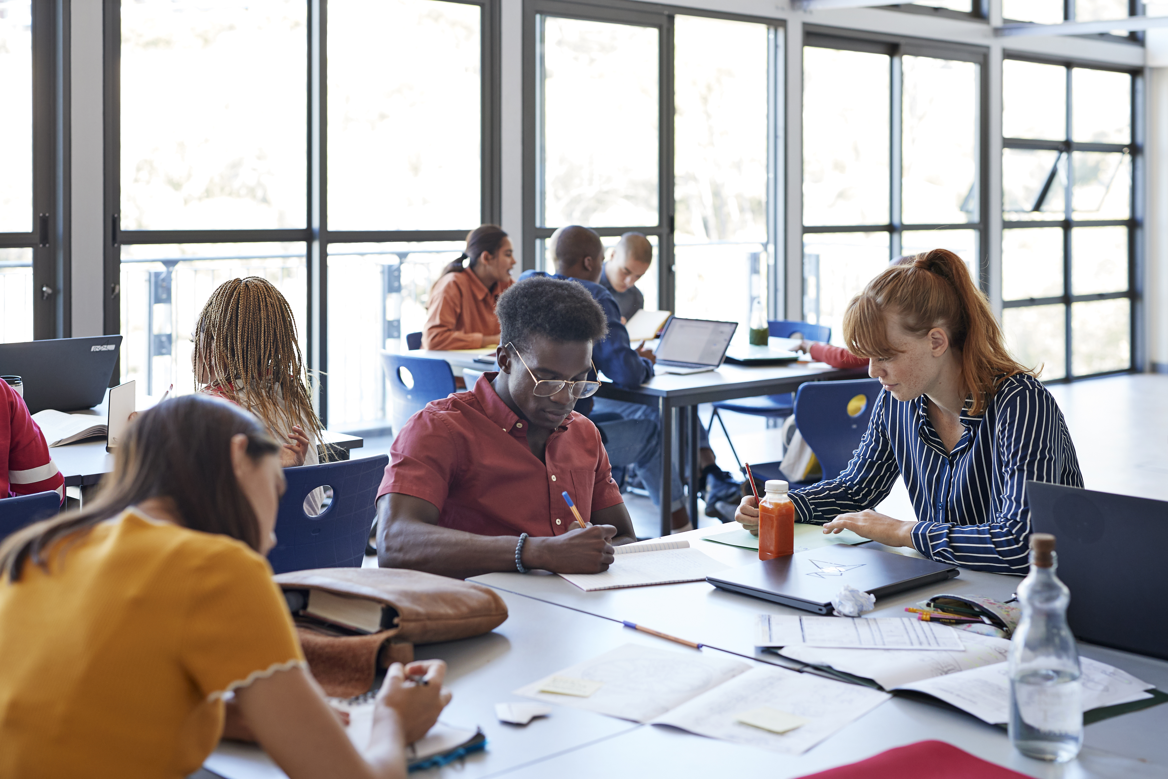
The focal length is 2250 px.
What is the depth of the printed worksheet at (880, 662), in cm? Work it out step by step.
Endpoints: (803, 662), (1009, 642)
Real size ≈ 31.9 cm
Apparent size = sqrt((1009 - 803)^2 + (662 - 642)^2) = 207 px
Depth = focal length * real size / apparent size = 2250 * 31.9 / 207 = 346.7 cm
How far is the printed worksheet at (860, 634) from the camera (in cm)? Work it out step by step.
Endpoints: (758, 630), (956, 634)
Real size ≈ 31.6 cm
Apparent size = sqrt((956 - 758)^2 + (634 - 630)^2) = 198 px
Depth = focal length * real size / apparent size = 2250 * 31.6 / 198 = 359.1 cm
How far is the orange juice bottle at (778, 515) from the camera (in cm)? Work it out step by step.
Endpoints: (776, 480), (776, 557)
Real size ≈ 13.8 cm
Apparent size = 557 - 480 = 77 px
Depth = focal length * real size / apparent size = 2250 * 13.8 / 77 = 403.2 cm
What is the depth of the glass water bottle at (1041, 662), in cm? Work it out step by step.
Endpoints: (1046, 533), (1046, 760)
Real size ≈ 32.2 cm
Apparent size = 760 - 533 = 227 px
Depth = focal length * real size / apparent size = 2250 * 32.2 / 227 = 319.2 cm
